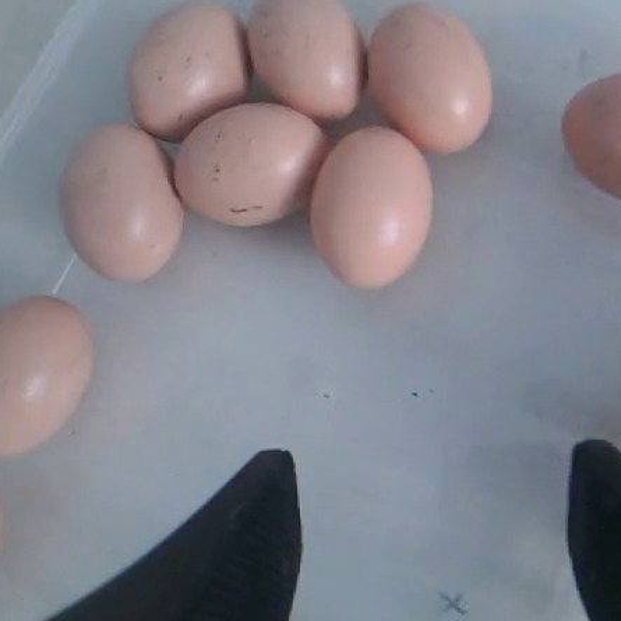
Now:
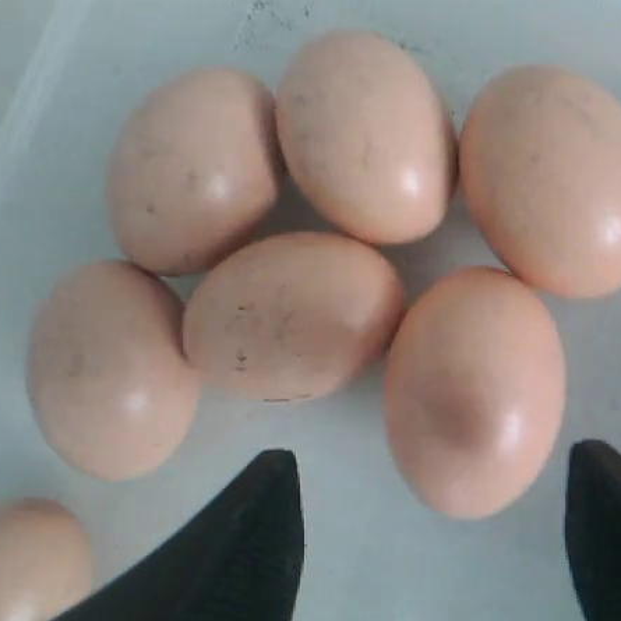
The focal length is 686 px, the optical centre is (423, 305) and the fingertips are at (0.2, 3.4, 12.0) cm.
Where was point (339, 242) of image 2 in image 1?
[287, 109]
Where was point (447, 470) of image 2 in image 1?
[351, 252]
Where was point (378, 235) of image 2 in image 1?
[313, 108]
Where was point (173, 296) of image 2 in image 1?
[168, 153]
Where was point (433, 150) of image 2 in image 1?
[350, 46]
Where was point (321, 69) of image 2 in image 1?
out of view
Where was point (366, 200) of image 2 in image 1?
[306, 79]
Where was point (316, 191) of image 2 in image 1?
[271, 74]
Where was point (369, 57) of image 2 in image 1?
out of view
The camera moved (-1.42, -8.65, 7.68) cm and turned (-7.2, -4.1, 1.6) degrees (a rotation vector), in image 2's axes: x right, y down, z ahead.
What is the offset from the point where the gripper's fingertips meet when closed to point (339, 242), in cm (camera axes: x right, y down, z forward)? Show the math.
Same point in image 1: (287, 109)
Lens distortion: small
Corrected for the turn = (287, 109) rotated by (7.2, 4.1, -1.6) degrees = (326, 18)
Shift in y = 18 - 242 = -224 px
Pixels from centre = 18 - 305 = -287 px
Depth = (focal length * move down - pixels from centre * move ahead) / shift = (686 * (-8.65) - (-287) * 7.68) / (-224) = (-5933.9 - (-2204.16)) / (-224) = -3729.74 / (-224) = 16.7 cm
Right of the camera = (x - centre x) * depth / focal length = (339 - 423) * 16.7 / 686 = -2.0 cm
Down from the camera = (y - centre y) * depth / focal length = (242 - 305) * 16.7 / 686 = -1.5 cm
From the fingertips = (right, down, depth) - fingertips = (-2.0, -1.5, 16.7) - (0.2, 3.4, 12.0) = (-2.2, -4.9, 4.7) cm
Between the fingers? no
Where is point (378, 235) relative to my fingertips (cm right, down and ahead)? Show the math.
Same point in image 1: (313, 108)
Lens distortion: small
Corrected for the turn = (313, 108) rotated by (7.2, 4.1, -1.6) degrees = (352, 16)
Shift in y = 16 - 235 = -219 px
Pixels from centre = 16 - 305 = -289 px
Depth = (focal length * move down - pixels from centre * move ahead) / shift = (686 * (-8.65) - (-289) * 7.68) / (-219) = (-5933.9 - (-2219.52)) / (-219) = -3714.38 / (-219) = 17.0 cm
Right of the camera = (x - centre x) * depth / focal length = (378 - 423) * 17.0 / 686 = -1.1 cm
Down from the camera = (y - centre y) * depth / focal length = (235 - 305) * 17.0 / 686 = -1.7 cm
From the fingertips = (right, down, depth) - fingertips = (-1.1, -1.7, 17.0) - (0.2, 3.4, 12.0) = (-1.3, -5.1, 5.0) cm
Between the fingers? no
